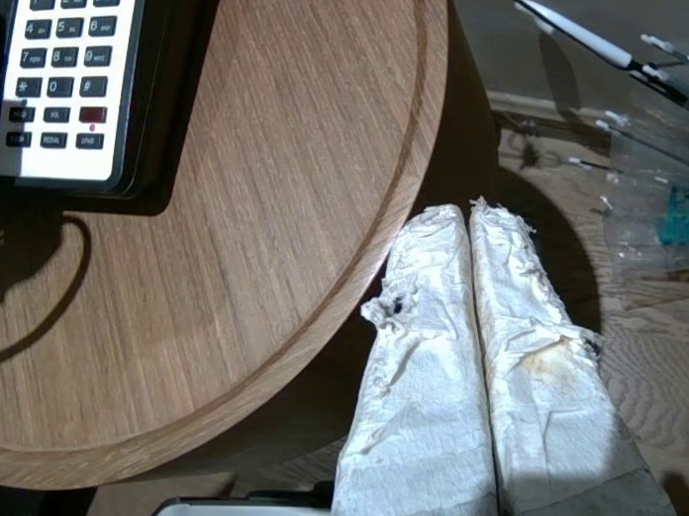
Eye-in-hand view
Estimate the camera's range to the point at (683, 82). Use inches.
22.2 inches
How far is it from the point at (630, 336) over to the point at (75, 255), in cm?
66.9 centimeters
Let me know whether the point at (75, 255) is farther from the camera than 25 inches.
no
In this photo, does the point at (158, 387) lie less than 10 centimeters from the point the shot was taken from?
no
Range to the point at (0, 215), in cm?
37.5 centimeters
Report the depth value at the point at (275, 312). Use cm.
29.1 centimeters
